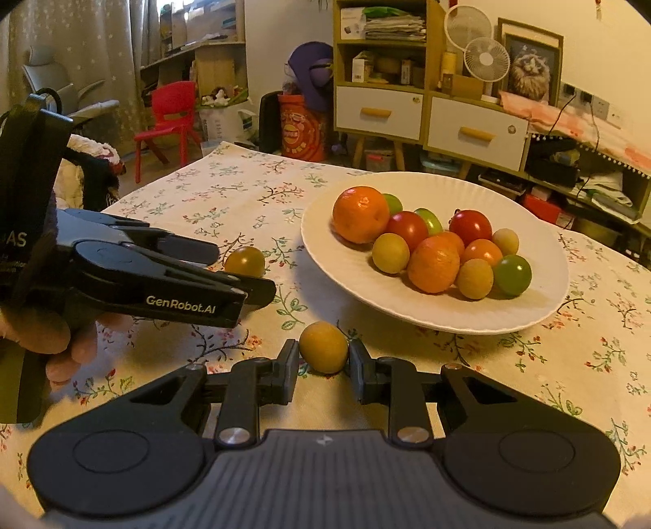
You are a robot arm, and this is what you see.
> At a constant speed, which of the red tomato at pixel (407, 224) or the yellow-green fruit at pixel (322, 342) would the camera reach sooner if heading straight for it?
the yellow-green fruit
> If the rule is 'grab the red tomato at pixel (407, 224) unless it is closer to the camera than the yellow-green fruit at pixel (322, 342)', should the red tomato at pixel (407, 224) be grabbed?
yes
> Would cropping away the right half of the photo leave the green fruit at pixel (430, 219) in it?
no
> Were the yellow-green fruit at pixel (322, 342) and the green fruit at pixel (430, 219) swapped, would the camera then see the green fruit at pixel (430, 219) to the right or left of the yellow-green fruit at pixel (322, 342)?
left
